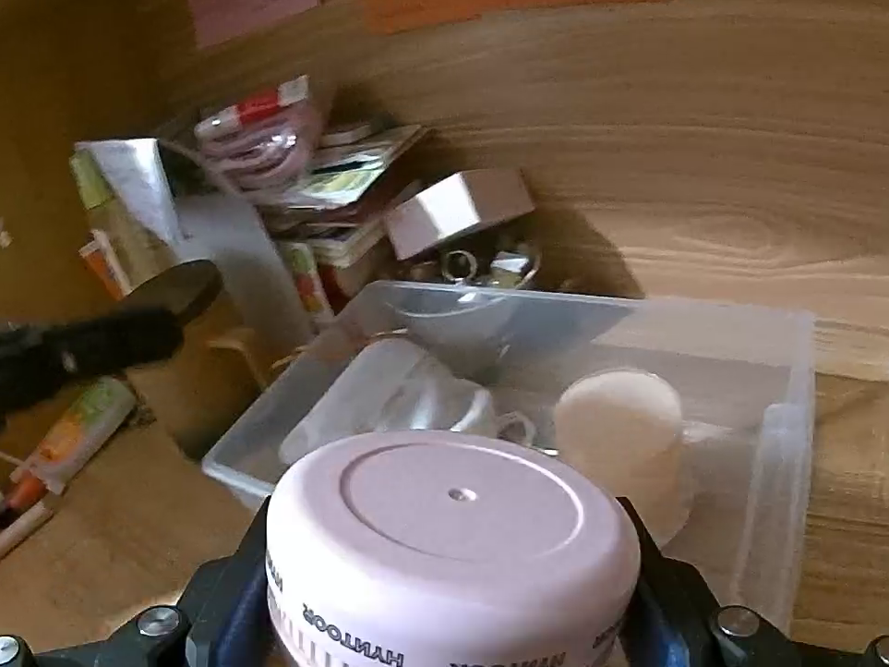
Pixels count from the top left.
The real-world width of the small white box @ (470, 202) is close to 3.6 cm.
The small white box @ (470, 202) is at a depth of 32.5 cm.
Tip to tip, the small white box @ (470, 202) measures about 9.6 cm.
